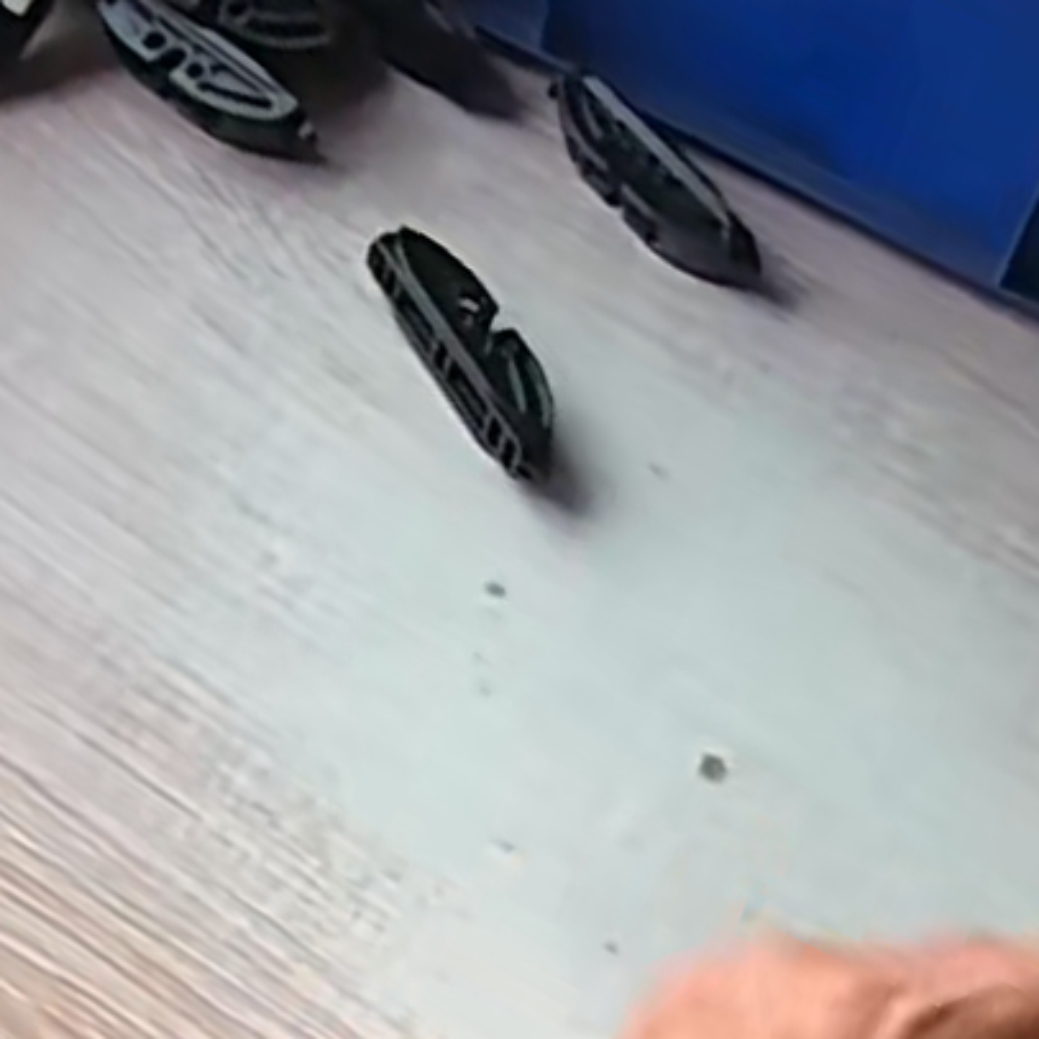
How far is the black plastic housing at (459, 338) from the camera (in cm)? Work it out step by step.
Opposite edges: (384, 232), (547, 473)
Actual size ≈ 7.3 cm
Size in pixels = √((547 - 384)² + (473 - 232)²) = 291 px
Focal length ≈ 1770 px
Distance from the camera = focal length · actual size / size in pixels = 1770 · 7.3 / 291 = 44.4 cm
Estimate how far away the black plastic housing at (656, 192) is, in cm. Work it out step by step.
Opposite edges: (553, 81), (750, 288)
Actual size ≈ 7.7 cm
Size in pixels = √((750 - 553)² + (288 - 81)²) = 286 px
Distance from the camera = focal length · actual size / size in pixels = 1770 · 7.7 / 286 = 47.7 cm
